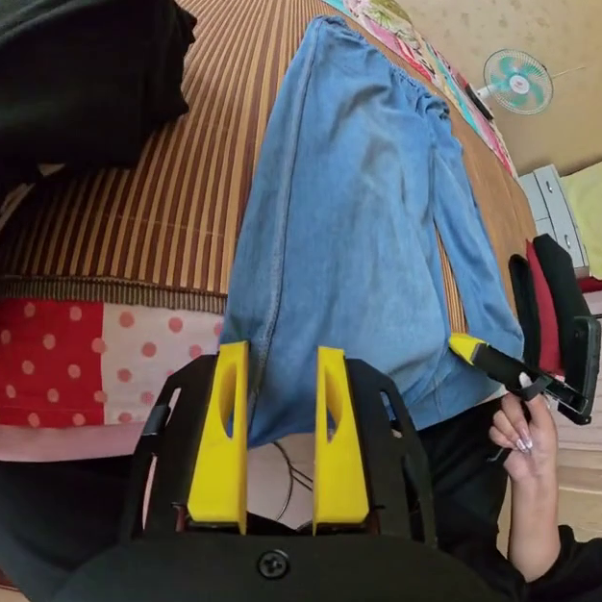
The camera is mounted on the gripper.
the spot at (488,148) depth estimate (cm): 91.0
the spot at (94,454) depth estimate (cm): 14.4
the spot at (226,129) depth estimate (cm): 23.0
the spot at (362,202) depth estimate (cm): 27.9
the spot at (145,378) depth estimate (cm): 16.4
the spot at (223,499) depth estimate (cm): 5.5
